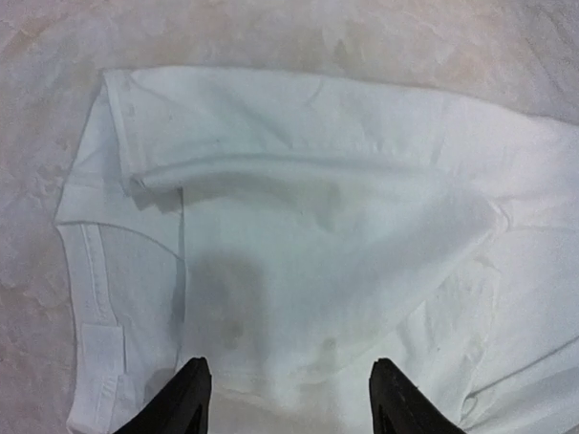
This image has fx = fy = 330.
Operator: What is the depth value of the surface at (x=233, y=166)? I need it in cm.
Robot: 17.3 cm.
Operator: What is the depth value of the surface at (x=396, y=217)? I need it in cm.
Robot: 17.9 cm.
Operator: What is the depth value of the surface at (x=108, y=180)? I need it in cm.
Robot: 16.9 cm.
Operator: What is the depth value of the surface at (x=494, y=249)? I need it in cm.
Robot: 18.3 cm.
